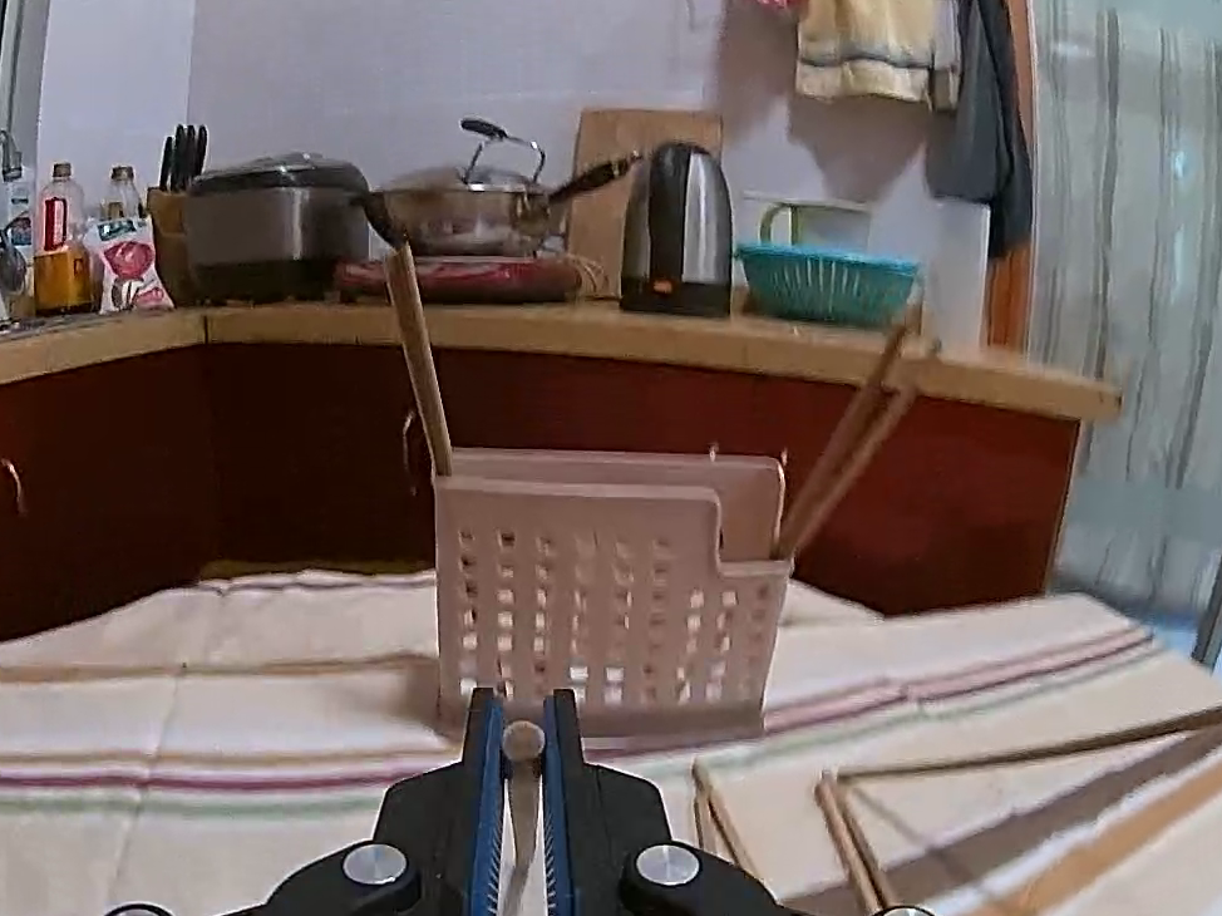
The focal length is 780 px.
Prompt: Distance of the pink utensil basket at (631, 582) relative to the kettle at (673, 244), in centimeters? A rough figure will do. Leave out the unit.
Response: 66

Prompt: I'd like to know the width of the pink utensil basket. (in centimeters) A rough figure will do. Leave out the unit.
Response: 18

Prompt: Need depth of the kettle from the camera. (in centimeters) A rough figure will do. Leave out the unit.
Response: 91

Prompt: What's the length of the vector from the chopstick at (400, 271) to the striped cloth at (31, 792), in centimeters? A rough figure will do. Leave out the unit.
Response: 32

